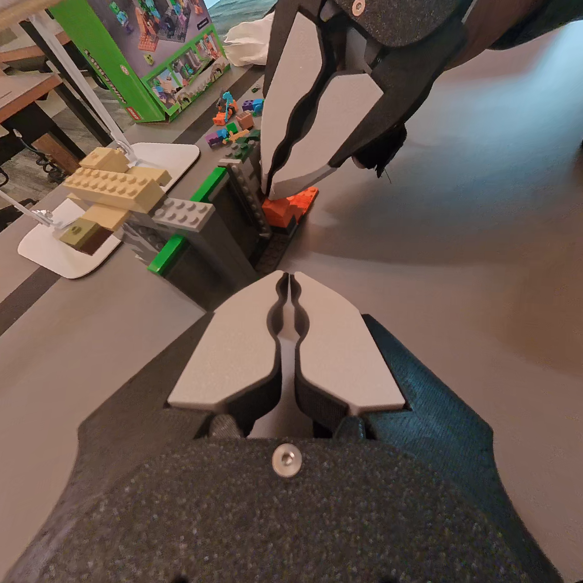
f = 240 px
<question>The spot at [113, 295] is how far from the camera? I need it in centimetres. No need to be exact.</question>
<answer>23 centimetres</answer>
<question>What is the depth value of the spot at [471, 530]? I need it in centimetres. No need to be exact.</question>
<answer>4 centimetres</answer>
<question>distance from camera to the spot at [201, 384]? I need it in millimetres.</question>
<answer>68 millimetres</answer>
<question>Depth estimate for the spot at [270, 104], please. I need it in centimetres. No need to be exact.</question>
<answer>15 centimetres</answer>
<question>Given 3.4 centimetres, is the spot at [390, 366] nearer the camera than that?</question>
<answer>no</answer>
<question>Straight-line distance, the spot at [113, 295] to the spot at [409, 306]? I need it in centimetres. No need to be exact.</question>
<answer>25 centimetres</answer>
